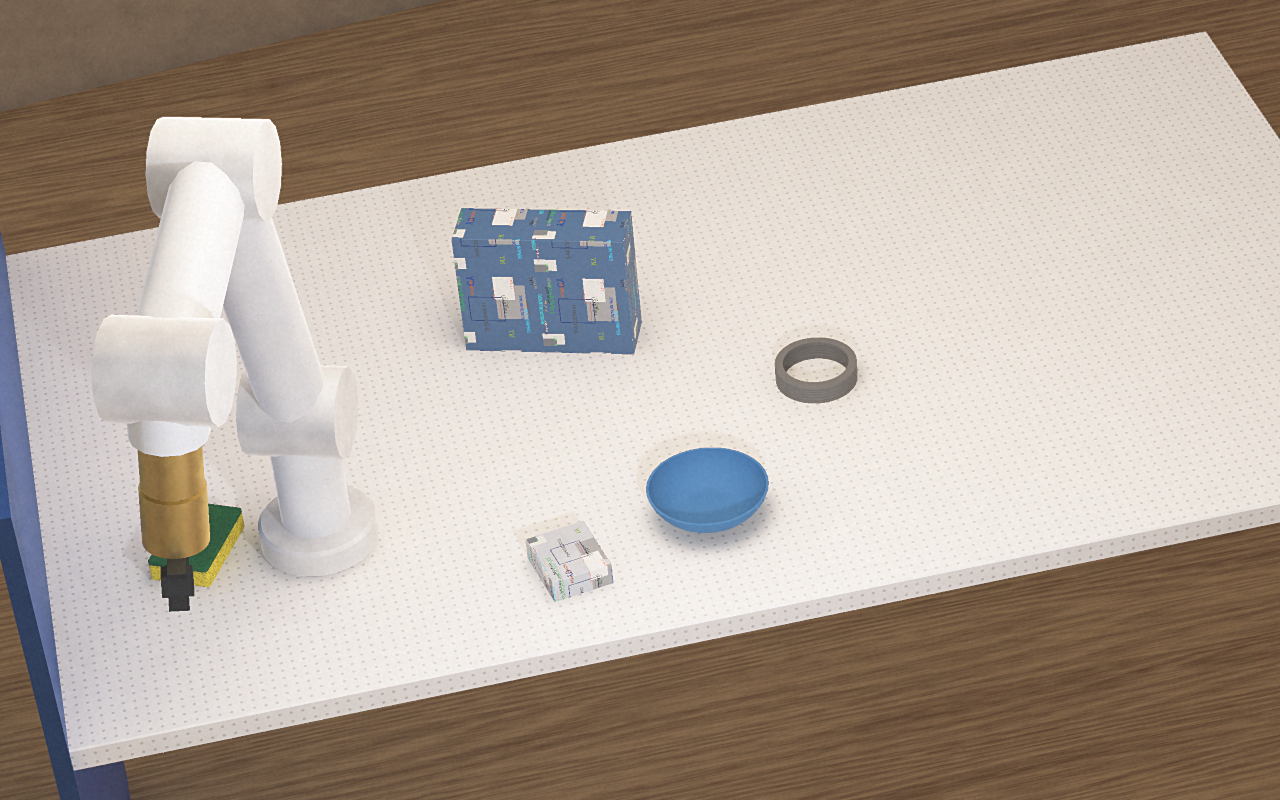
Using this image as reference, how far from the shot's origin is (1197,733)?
187.74 inches

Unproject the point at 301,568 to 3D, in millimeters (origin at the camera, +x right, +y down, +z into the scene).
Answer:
(-369, 184, 3760)

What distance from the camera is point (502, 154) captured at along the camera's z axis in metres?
6.05

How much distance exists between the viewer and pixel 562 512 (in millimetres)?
3825

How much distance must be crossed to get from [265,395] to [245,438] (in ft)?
0.24

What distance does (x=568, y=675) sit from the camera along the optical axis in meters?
4.96

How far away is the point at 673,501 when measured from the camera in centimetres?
381.4

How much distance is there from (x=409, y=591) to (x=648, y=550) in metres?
0.26

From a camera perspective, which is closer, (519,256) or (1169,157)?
(519,256)

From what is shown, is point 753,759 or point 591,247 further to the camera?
point 753,759

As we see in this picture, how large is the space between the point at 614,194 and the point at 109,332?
1.26 metres

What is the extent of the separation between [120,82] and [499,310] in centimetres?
248.8

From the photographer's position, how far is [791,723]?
484.8 cm

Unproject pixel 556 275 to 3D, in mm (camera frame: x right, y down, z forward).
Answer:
(-97, -144, 3990)

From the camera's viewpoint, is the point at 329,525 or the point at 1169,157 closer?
the point at 329,525

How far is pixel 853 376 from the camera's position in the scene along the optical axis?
3.95m

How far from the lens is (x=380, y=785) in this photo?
15.791ft

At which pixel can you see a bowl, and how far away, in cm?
[707, 489], 383.1 cm
